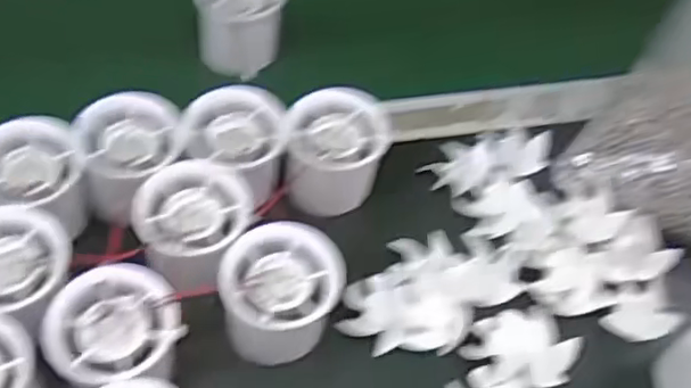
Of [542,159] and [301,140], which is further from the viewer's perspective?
[542,159]

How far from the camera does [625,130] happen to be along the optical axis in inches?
18.21

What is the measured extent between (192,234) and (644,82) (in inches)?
12.52

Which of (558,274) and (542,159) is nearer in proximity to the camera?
(558,274)

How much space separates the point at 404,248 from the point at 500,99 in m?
0.151

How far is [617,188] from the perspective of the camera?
0.450m

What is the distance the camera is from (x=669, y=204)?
0.441m

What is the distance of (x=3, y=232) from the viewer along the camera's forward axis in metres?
0.346

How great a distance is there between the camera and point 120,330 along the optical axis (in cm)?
33.1

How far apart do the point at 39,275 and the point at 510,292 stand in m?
0.248

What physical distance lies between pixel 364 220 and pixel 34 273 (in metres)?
0.228

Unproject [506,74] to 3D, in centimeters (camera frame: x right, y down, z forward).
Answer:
(17.5, -13.1, 81.4)

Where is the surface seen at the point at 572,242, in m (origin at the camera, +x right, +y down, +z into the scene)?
(0.129, 0.028, 0.427)

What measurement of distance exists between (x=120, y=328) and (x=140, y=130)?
0.120m

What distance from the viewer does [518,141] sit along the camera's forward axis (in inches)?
18.91

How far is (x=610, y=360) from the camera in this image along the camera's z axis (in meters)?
0.414

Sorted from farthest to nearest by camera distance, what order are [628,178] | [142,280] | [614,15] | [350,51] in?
[350,51] → [614,15] → [628,178] → [142,280]

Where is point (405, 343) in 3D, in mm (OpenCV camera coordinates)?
(32, 79, 386)

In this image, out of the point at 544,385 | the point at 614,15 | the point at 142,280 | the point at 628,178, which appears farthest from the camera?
the point at 614,15

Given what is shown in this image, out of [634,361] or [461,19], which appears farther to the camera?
[461,19]

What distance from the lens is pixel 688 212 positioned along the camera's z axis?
440 mm

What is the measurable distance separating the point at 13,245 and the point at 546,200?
30.6cm

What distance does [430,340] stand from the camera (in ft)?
1.256
